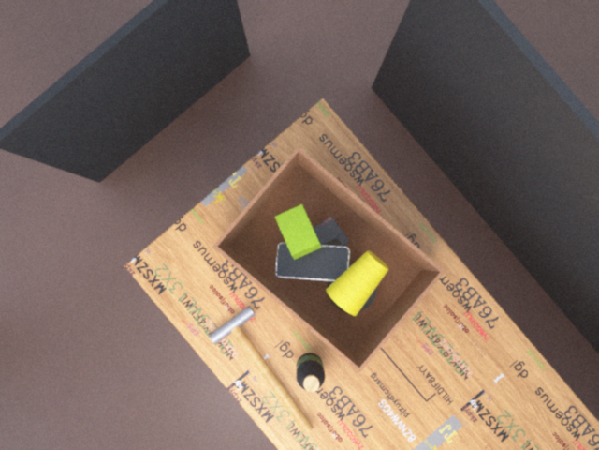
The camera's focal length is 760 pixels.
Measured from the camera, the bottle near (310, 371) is 1.52 m away.
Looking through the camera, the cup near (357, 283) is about 1.48 m away.
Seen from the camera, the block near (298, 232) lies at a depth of 1.52 m.
